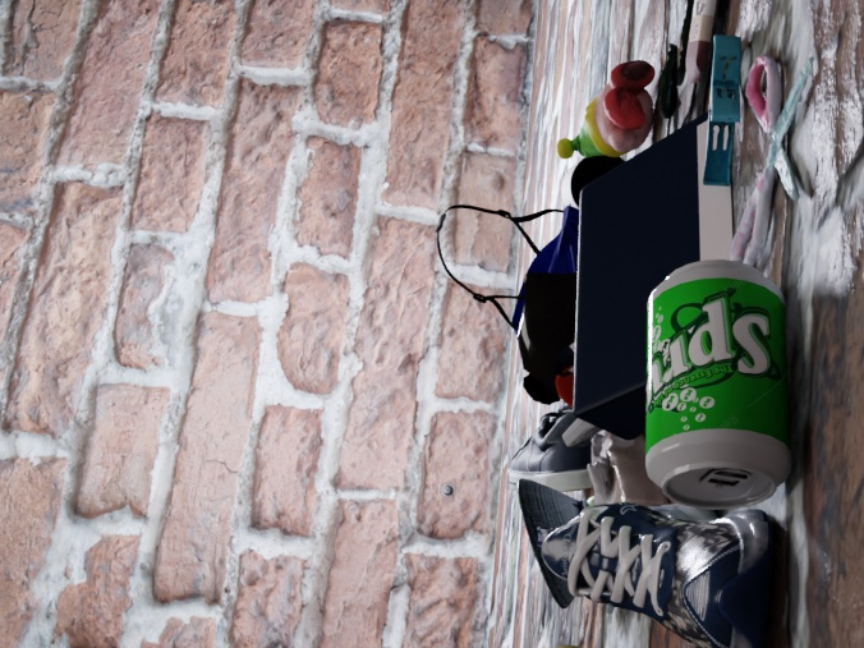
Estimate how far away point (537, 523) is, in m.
1.14
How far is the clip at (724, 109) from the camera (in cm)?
89.7
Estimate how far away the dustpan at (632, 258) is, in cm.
101.7
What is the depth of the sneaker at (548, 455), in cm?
146.9
